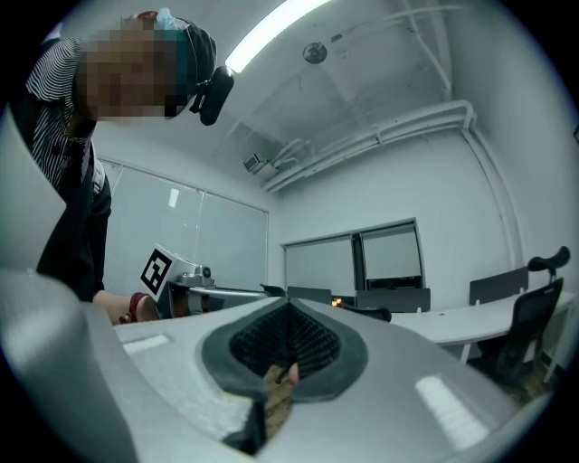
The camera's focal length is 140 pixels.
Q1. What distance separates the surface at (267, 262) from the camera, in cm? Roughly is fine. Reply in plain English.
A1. In camera coordinates, the surface at (267, 262) has a depth of 237 centimeters.

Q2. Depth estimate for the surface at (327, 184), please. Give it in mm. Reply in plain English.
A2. Relative to the camera, the surface at (327, 184) sits at a depth of 2152 millimeters.

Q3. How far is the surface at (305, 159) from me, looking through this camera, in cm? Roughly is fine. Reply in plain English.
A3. The camera is separated from the surface at (305, 159) by 196 centimeters.

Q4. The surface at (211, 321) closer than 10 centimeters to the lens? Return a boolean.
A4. true

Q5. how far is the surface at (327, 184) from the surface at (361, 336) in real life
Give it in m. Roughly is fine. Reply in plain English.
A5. The 3D distance between the surface at (361, 336) and the surface at (327, 184) comes to 2.33 meters.

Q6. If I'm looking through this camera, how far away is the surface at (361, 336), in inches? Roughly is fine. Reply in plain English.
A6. From the lens, the surface at (361, 336) is about 2 inches away.

